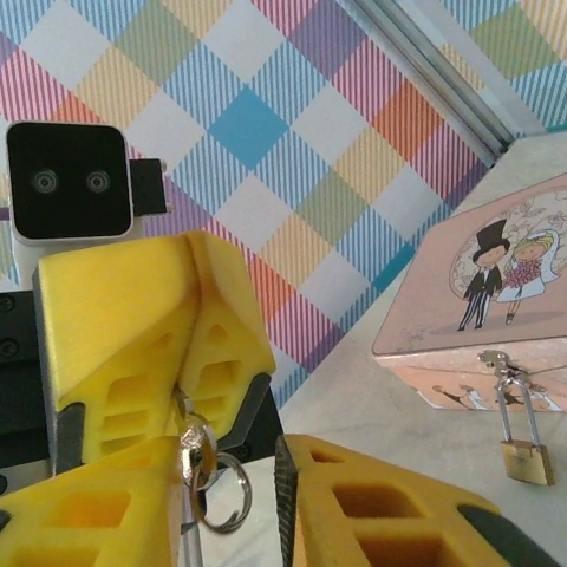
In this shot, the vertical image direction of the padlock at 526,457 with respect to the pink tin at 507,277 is down.
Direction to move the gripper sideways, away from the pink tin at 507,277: left.
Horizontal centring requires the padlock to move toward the left.
